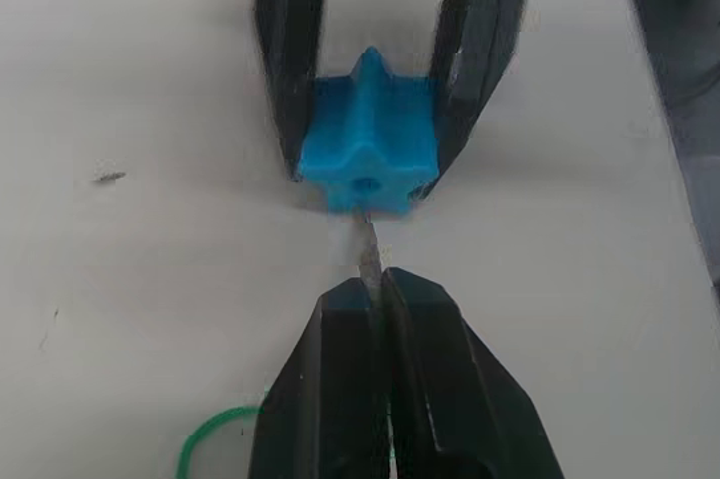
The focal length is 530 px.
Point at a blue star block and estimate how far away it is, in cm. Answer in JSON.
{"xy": [371, 143], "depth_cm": 11.4}
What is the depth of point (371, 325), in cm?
7.5
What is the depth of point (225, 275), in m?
0.129
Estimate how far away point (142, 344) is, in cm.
12.0
